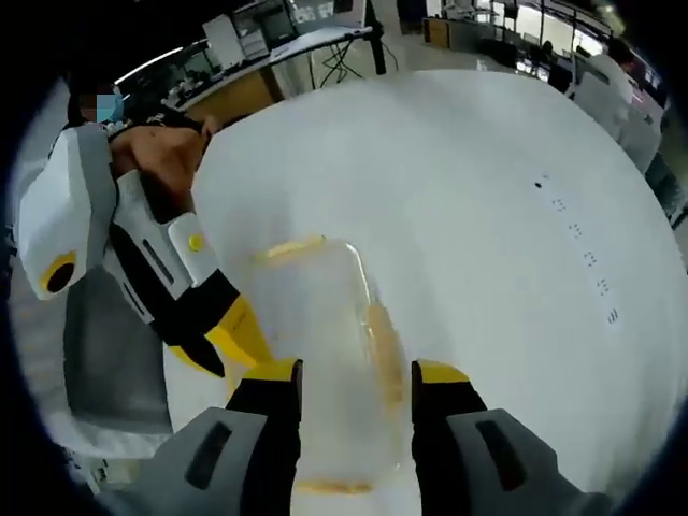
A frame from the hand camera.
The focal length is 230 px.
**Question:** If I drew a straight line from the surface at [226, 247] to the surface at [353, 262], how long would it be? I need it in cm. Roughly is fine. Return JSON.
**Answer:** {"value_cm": 18}

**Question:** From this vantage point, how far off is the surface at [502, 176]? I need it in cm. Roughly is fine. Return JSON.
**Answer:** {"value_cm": 25}

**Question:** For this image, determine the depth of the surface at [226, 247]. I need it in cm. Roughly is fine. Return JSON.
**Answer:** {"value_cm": 28}

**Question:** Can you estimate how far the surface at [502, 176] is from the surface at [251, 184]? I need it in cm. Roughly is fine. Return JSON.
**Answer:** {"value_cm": 38}

